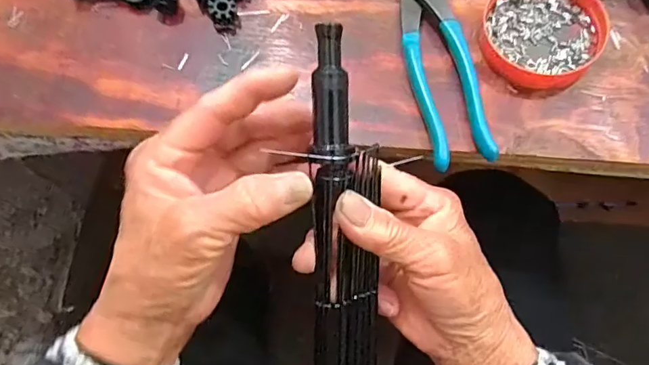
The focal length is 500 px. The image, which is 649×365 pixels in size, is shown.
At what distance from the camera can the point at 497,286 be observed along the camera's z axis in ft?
0.852

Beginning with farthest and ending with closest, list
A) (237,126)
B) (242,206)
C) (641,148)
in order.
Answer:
(641,148) → (237,126) → (242,206)

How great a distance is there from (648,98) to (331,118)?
0.227m

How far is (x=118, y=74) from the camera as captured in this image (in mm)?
360

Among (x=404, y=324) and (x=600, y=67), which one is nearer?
(x=404, y=324)

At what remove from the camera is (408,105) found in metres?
0.335

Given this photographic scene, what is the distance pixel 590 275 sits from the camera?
1.051 meters

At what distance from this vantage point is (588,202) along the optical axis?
1.074 meters

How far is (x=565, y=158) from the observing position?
310 millimetres

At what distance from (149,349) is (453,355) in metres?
0.161

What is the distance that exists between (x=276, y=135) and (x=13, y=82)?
20.9 cm

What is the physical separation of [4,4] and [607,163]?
44.1cm

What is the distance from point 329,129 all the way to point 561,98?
0.569 feet

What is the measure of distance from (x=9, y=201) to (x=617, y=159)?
0.978m

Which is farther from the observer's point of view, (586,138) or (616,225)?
(616,225)

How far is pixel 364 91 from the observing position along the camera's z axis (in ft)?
1.118

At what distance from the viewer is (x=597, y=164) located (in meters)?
0.314

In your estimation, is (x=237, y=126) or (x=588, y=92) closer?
(x=237, y=126)

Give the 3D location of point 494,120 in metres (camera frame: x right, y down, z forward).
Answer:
(0.112, -0.040, 0.323)

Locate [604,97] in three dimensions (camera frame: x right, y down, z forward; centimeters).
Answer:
(18.7, -5.6, 32.4)

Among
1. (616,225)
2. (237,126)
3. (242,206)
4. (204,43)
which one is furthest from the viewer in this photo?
(616,225)

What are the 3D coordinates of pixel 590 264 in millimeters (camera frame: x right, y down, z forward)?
(596, 183, 1057)

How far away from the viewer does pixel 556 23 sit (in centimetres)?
34.6
